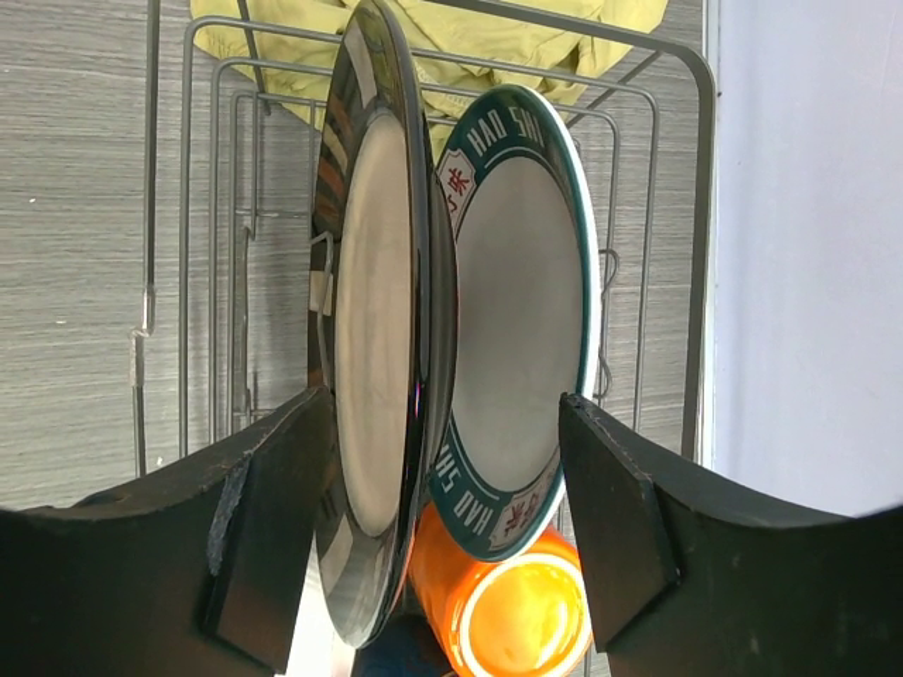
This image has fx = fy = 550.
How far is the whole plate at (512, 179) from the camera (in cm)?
19.1
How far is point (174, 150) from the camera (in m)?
0.300
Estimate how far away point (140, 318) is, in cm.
30.1
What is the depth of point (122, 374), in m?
0.301
